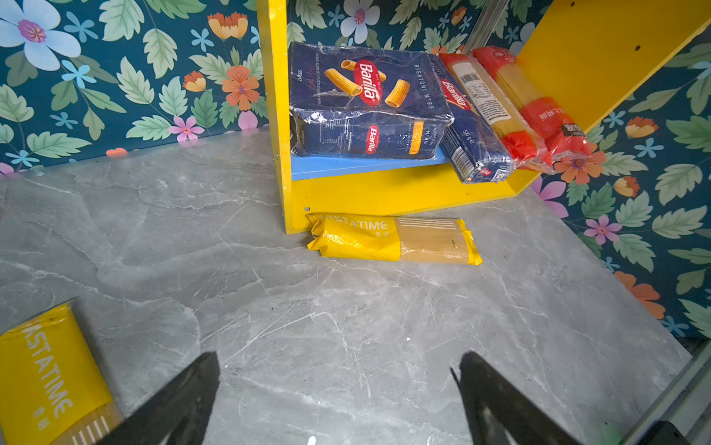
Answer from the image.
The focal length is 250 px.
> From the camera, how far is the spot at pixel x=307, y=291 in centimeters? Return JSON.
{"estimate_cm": 38.6}
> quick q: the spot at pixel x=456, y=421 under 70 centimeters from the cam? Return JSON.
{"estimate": true}
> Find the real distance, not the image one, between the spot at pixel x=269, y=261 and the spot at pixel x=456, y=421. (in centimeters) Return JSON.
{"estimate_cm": 33.7}
